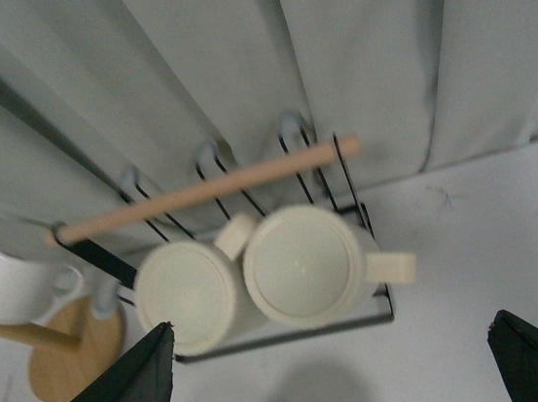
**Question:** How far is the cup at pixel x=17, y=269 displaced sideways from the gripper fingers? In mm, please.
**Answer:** Left: 227 millimetres

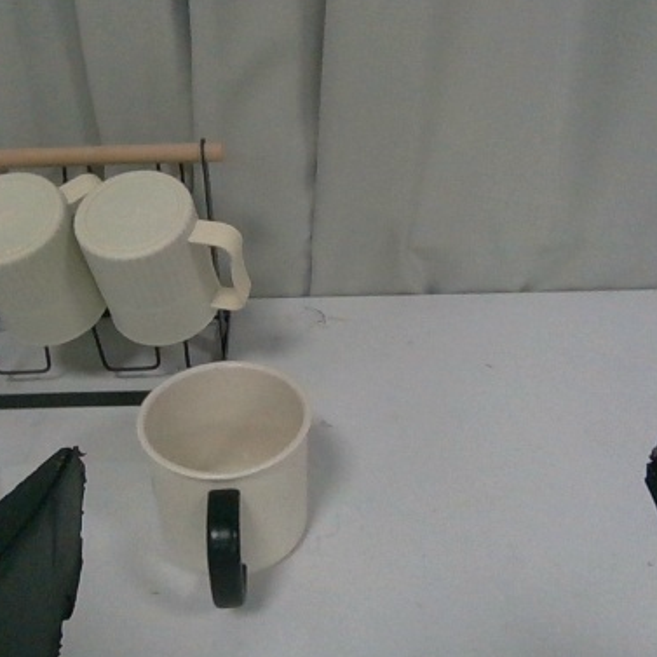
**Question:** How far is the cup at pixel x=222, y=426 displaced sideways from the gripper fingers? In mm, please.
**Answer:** Left: 47 millimetres

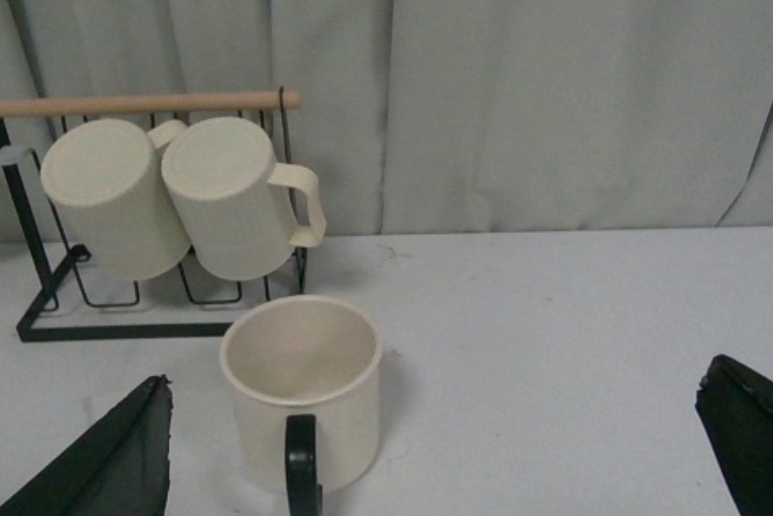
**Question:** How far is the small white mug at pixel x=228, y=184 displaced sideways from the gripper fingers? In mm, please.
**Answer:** Left: 90 millimetres

